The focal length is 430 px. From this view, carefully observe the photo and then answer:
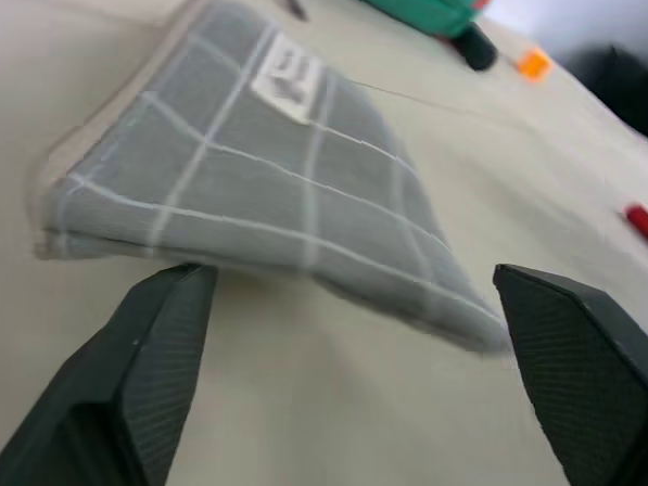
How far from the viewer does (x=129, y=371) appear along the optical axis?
5.9 centimetres

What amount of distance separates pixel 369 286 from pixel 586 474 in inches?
2.22

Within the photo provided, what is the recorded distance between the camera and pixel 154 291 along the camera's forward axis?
0.073 m

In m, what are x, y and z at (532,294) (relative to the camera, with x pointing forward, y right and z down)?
(0.087, 0.043, 0.011)

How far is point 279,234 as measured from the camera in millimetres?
103

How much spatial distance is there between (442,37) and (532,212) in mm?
318

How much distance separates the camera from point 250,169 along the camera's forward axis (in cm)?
12.1

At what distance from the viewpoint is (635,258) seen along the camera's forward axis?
0.348 metres

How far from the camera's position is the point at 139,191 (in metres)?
0.093

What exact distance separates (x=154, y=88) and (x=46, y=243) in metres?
0.059

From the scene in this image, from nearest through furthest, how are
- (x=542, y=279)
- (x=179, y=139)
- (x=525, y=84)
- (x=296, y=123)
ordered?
(x=542, y=279) < (x=179, y=139) < (x=296, y=123) < (x=525, y=84)

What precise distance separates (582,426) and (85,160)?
4.34 inches

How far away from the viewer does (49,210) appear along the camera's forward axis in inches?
3.29

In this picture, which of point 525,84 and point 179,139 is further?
point 525,84

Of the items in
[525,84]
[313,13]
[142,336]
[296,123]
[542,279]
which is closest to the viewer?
[142,336]

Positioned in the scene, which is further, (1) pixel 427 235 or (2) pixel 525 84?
(2) pixel 525 84

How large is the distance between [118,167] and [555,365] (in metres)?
0.099

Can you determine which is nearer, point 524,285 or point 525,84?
point 524,285

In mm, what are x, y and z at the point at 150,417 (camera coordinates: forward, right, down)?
(64, -26, 27)

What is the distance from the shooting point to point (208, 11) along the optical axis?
6.47 inches

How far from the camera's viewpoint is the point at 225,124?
0.131 m

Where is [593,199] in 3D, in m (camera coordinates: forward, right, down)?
(0.398, 0.255, -0.042)

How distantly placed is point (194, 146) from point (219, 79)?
0.134ft
